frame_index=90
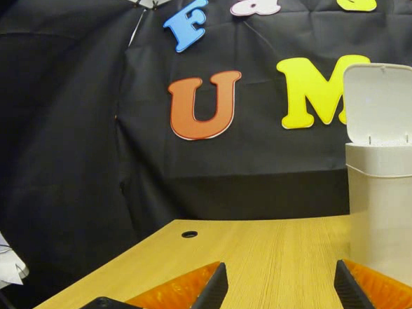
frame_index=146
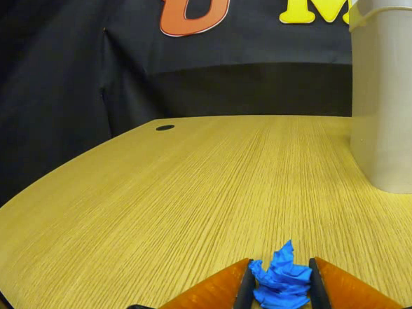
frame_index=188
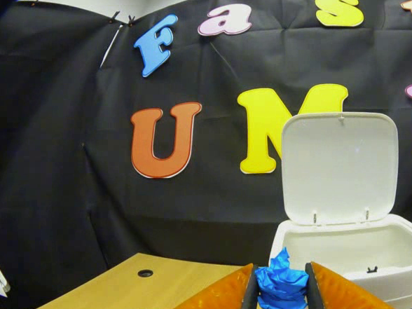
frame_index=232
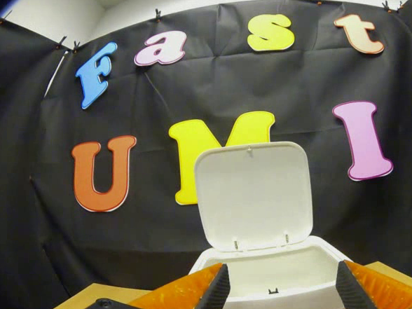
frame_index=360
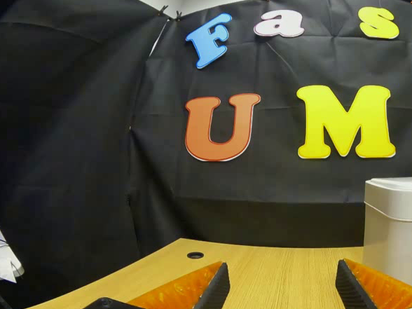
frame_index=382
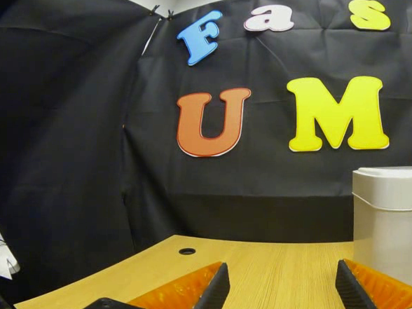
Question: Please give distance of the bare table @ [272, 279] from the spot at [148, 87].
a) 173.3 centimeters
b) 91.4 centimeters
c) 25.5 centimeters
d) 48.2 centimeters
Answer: b

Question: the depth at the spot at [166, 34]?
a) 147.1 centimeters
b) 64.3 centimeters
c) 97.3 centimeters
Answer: c

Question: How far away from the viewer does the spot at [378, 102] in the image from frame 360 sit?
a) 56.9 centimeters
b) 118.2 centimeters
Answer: a

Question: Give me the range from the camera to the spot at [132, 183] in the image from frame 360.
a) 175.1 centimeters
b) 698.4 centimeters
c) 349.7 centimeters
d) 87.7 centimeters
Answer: d

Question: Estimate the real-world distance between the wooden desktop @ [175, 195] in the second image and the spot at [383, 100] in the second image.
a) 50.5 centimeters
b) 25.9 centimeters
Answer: b

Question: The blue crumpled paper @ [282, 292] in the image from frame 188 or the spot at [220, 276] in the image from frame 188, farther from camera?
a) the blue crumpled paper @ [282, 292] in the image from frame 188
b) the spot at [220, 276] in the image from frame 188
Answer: b

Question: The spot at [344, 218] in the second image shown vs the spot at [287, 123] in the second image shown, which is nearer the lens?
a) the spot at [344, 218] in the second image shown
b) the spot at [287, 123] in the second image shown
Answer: a

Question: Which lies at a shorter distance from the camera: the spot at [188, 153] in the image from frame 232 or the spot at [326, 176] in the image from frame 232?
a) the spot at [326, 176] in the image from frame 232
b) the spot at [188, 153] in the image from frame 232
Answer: a

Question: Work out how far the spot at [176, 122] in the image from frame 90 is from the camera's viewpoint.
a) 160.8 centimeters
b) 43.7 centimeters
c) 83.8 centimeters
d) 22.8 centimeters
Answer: c

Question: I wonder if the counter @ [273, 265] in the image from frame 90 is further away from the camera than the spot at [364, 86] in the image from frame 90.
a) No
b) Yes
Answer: b

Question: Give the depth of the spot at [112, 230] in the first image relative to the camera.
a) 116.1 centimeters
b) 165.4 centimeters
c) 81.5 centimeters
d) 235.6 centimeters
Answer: c

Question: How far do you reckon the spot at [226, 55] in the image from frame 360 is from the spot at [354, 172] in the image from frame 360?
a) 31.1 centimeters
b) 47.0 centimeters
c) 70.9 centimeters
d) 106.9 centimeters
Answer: c

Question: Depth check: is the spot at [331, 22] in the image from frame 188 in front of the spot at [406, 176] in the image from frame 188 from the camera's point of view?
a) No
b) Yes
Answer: a

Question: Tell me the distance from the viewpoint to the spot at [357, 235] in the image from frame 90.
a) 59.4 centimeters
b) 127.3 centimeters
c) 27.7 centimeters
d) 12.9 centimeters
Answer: c

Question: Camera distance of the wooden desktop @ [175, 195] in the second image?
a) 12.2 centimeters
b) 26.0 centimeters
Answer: b

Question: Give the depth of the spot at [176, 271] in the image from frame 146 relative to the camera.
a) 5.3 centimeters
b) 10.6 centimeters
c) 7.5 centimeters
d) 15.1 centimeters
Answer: d

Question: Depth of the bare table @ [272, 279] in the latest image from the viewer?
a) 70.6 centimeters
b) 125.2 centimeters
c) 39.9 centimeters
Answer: c

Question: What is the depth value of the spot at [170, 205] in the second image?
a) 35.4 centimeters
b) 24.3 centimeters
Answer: b

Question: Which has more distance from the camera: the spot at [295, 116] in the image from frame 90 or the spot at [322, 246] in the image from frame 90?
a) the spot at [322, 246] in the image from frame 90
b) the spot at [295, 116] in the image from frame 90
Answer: b

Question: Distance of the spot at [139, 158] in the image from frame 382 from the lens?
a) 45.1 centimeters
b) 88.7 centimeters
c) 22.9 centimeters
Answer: b

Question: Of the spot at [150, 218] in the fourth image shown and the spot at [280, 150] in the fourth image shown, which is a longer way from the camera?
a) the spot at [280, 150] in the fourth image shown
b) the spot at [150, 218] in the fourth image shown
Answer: b

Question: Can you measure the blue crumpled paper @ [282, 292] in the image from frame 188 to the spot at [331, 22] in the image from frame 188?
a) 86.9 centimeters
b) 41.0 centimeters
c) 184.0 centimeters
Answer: a

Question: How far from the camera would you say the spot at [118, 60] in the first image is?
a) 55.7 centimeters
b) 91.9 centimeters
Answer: b

